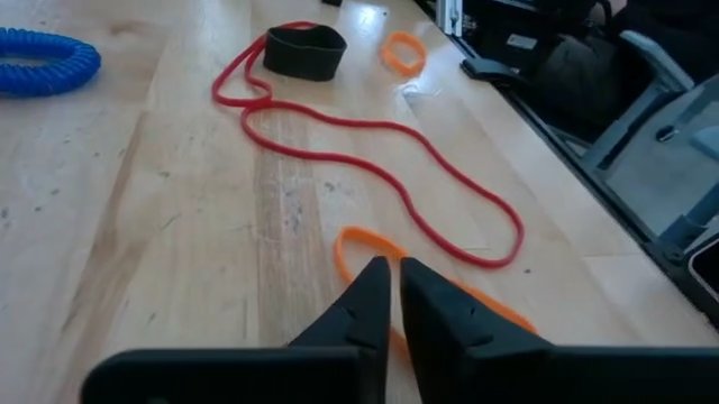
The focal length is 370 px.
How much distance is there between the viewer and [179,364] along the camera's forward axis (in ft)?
0.12

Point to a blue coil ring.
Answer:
(41,62)

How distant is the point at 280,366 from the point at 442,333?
42 millimetres

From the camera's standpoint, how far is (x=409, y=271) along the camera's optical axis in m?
0.10

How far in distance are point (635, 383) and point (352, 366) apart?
0.03 meters

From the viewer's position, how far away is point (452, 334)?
64 mm

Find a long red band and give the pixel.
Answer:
(371, 146)

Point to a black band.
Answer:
(303, 53)

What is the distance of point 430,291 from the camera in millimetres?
81

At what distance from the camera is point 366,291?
81mm

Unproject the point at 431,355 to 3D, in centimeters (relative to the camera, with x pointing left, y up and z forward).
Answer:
(-1.5, -3.2, 7.6)

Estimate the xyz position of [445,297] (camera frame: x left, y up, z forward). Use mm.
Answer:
(-18, -20, 78)

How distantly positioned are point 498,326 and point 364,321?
24 mm

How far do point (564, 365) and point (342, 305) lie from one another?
4.6cm

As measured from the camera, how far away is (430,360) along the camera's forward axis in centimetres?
7.7

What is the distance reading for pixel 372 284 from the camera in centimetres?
8.5

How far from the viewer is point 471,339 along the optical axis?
0.06 metres

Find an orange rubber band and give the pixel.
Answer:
(360, 237)
